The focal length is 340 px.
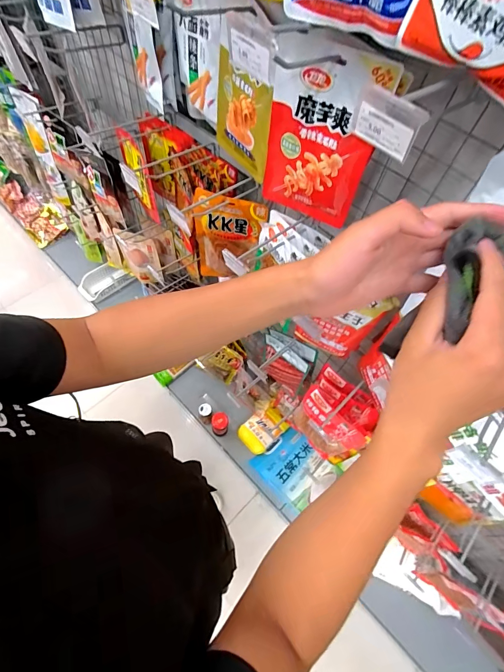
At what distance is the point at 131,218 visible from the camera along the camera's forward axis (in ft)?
3.92

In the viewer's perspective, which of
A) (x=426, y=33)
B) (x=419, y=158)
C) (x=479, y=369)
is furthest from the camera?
(x=419, y=158)

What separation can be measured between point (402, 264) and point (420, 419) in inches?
5.27

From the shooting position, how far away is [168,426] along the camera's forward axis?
1.48 meters

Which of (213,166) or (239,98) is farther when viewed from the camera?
(213,166)

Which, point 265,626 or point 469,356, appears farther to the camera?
point 265,626

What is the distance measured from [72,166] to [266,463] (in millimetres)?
1304

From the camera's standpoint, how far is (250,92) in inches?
23.00

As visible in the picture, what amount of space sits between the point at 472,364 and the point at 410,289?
11.7 centimetres

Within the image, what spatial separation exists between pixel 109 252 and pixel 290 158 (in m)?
1.04

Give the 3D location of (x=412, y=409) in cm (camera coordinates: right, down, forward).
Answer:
(12.0, 5.5, 25.1)

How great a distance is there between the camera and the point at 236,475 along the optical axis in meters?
1.37

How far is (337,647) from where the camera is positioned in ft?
4.59

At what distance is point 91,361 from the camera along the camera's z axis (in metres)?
0.34

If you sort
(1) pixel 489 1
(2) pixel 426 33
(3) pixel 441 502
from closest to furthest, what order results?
(1) pixel 489 1
(2) pixel 426 33
(3) pixel 441 502

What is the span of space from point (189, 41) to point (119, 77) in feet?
1.89

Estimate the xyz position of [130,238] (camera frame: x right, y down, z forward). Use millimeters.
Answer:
(-407, -326, 1121)

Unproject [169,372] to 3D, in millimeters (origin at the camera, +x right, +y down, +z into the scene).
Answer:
(-378, 169, 1538)

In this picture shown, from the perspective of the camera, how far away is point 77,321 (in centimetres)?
35.2

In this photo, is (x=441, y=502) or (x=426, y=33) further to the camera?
(x=441, y=502)

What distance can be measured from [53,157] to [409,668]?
228.5 centimetres

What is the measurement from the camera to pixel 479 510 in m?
0.80

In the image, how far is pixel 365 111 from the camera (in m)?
0.29
